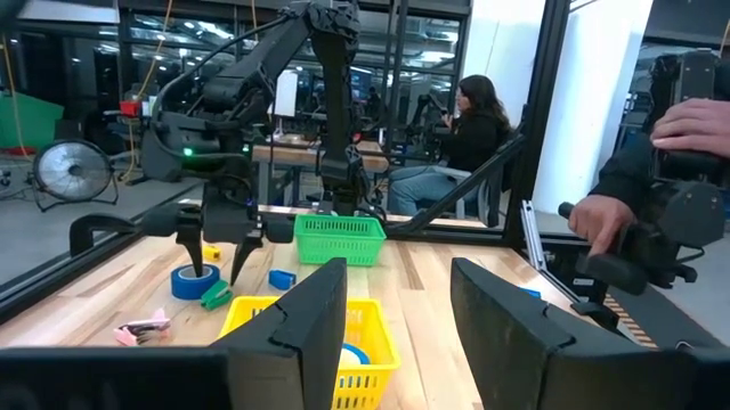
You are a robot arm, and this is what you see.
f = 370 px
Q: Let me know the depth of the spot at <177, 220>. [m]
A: The spot at <177, 220> sits about 0.46 meters away.
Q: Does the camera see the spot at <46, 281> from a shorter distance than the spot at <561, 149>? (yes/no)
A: yes
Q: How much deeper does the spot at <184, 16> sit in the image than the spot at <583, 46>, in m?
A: by 0.96 meters
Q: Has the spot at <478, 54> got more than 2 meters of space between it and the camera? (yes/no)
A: yes
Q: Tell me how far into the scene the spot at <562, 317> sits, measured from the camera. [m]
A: About 0.07 meters.
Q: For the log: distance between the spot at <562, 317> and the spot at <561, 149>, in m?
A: It comes to 4.03 meters.
